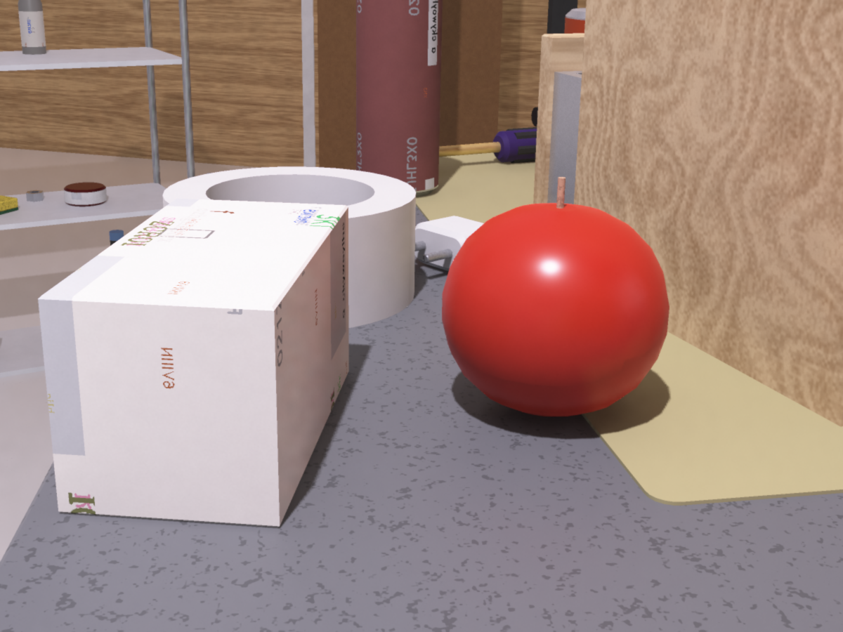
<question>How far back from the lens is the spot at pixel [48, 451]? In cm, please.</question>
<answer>194.8</answer>
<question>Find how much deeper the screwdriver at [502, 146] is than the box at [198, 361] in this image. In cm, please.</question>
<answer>51.0</answer>
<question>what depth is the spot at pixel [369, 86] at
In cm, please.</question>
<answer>69.1</answer>
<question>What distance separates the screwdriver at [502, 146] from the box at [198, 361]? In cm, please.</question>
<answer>54.1</answer>
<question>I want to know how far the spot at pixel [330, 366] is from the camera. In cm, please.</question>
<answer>38.9</answer>
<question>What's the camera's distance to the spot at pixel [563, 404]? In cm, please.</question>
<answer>36.8</answer>
